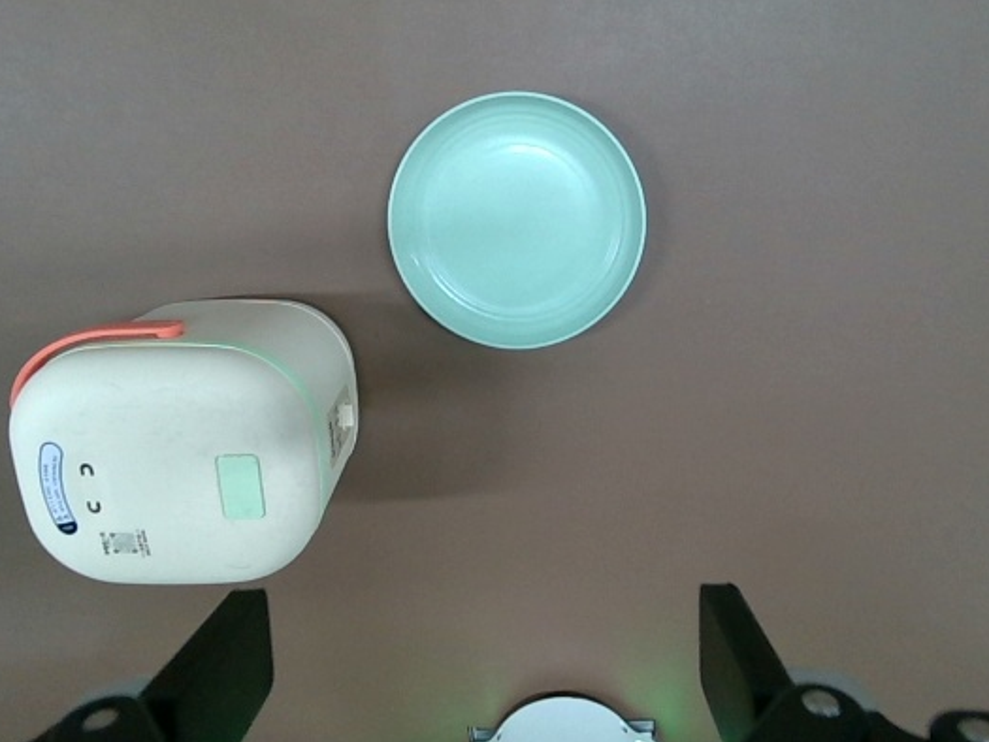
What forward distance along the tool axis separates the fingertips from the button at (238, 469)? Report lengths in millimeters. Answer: Around 282 mm.
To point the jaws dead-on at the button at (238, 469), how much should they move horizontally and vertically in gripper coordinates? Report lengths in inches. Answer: 6.9 in left, then 2.8 in down.
